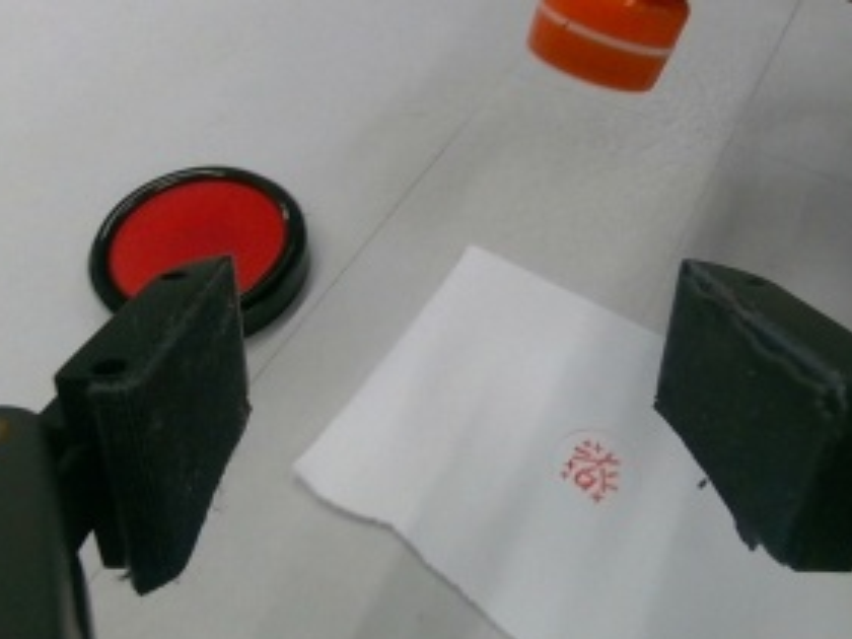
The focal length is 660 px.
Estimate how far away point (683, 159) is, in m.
0.244
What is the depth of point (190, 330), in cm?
8.8
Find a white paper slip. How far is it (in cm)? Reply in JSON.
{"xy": [497, 448], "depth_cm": 18.2}
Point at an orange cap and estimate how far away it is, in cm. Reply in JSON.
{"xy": [607, 38], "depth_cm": 11.2}
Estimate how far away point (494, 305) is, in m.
0.209
